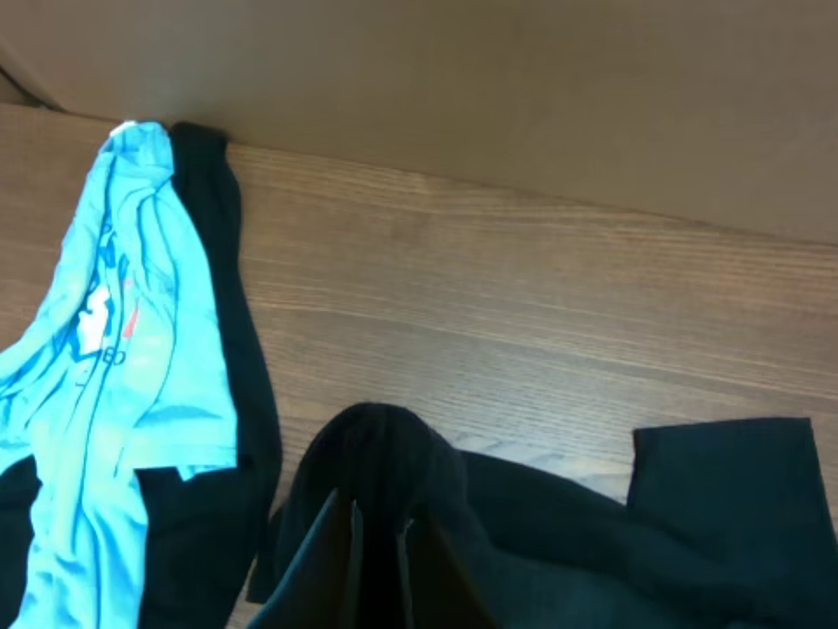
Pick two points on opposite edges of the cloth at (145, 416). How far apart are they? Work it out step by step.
Actual span ≈ 19.8 cm
Edges: (25, 334), (220, 468)
Span in pixels = √((220 - 25)² + (468 - 334)²) = 237 px
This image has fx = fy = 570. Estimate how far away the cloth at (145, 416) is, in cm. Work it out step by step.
Depth = focal length × actual span / span in pixels = 570 × 19.8 / 237 = 47.6 cm
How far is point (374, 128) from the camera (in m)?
0.526
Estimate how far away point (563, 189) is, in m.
0.560
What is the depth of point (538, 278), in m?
0.549
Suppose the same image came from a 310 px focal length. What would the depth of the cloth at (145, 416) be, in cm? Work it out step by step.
Depth = focal length × actual span / span in pixels = 310 × 19.8 / 237 = 25.9 cm
